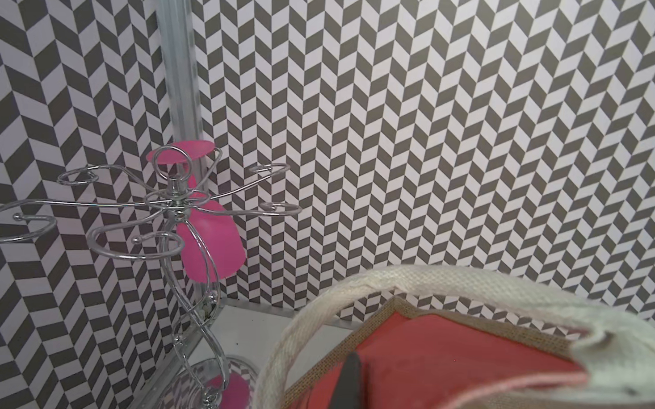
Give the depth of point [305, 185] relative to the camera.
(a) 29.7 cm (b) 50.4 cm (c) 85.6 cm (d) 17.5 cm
(b)
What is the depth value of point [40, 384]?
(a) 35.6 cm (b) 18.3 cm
(a)
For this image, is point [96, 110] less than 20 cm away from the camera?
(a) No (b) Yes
(a)
